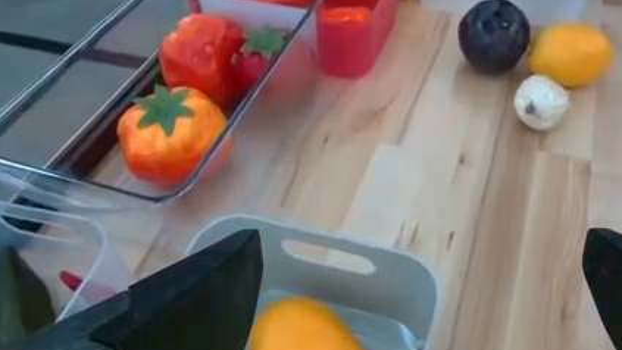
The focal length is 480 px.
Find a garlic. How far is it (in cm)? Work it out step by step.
Position in the image: (540, 100)
Endpoints: (518, 88), (560, 117)
Span in pixels = √((560 - 518)² + (117 - 88)²) = 51 px
Physical span ≈ 4.2 cm
Distance from the camera = focal length · physical span / span in pixels = 480 · 4.2 / 51 = 39.5 cm
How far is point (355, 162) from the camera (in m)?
0.402
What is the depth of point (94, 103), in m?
0.403
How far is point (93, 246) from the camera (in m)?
0.356
